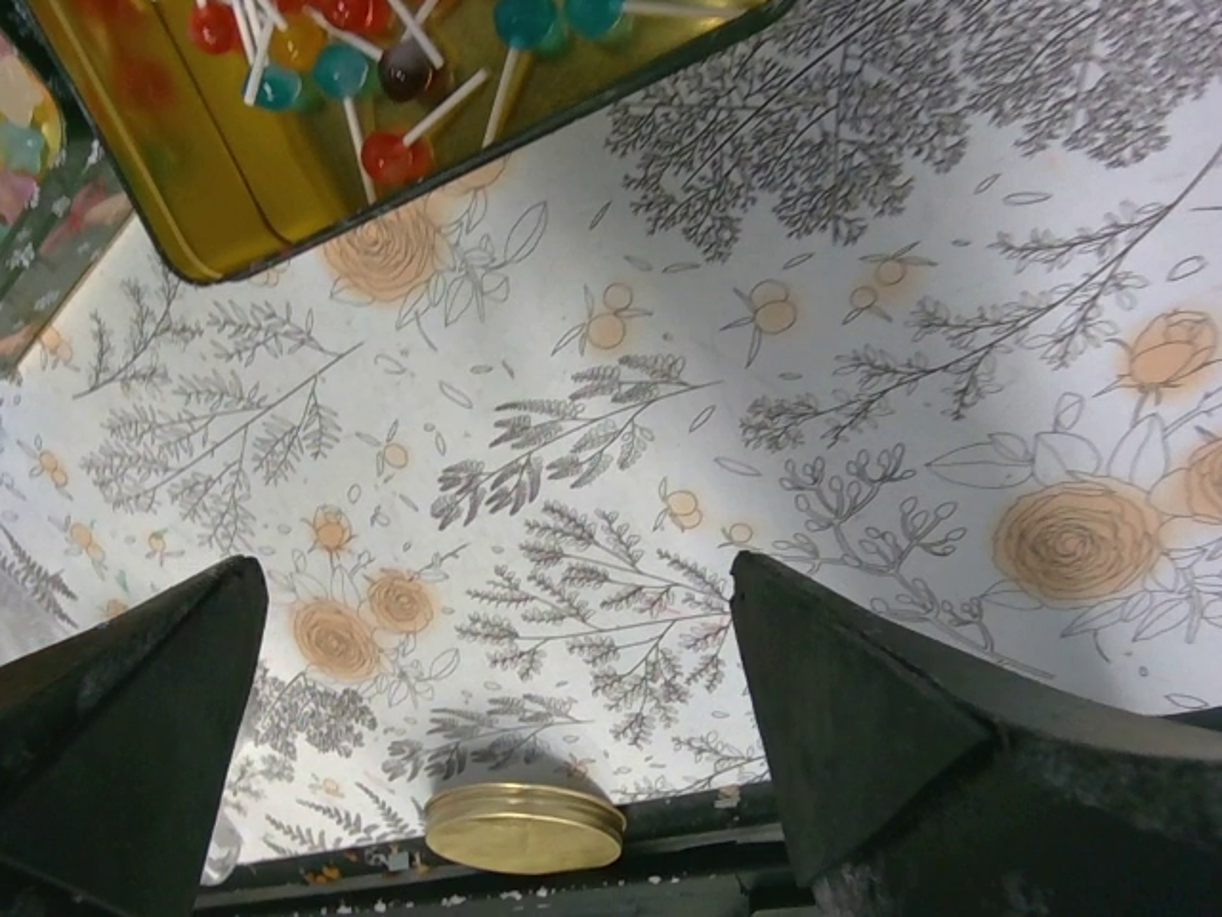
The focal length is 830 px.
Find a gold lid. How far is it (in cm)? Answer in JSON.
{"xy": [524, 830], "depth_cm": 33.4}
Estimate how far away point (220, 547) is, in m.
0.342
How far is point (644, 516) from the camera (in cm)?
26.9
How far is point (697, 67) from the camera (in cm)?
20.7
